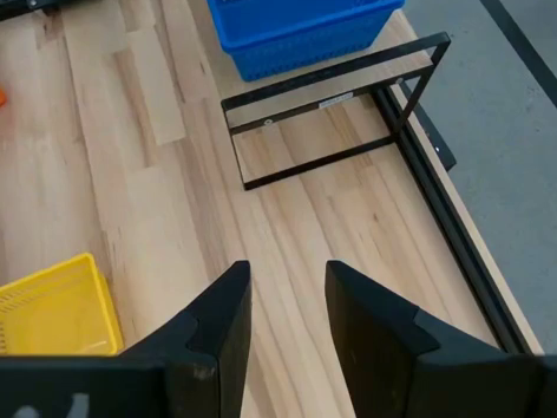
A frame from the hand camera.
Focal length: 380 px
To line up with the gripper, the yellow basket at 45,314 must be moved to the right in this image.
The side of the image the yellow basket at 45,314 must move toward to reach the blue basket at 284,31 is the right.
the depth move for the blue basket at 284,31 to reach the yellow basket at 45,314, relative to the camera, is farther
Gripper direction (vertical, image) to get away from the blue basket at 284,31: down.
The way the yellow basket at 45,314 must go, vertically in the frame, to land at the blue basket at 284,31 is up.
